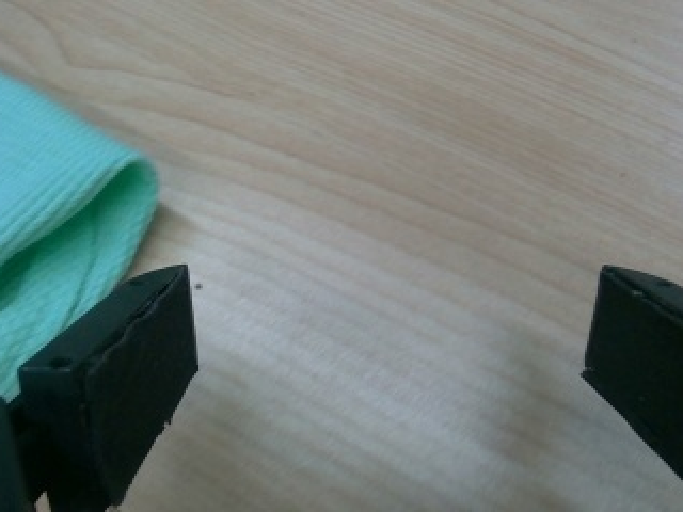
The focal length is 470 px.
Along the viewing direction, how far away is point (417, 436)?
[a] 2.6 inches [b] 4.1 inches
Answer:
[b]
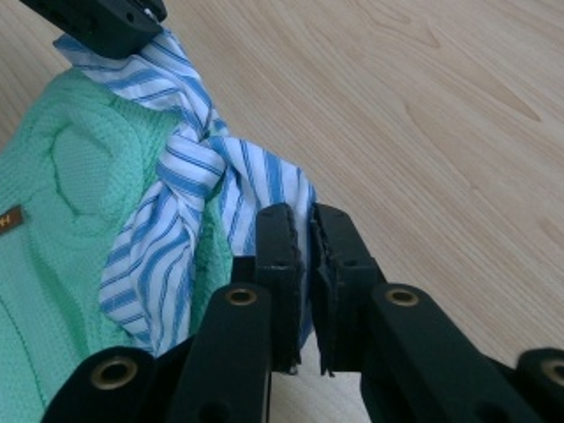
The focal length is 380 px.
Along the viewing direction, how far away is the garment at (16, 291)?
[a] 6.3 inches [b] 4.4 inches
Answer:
[a]
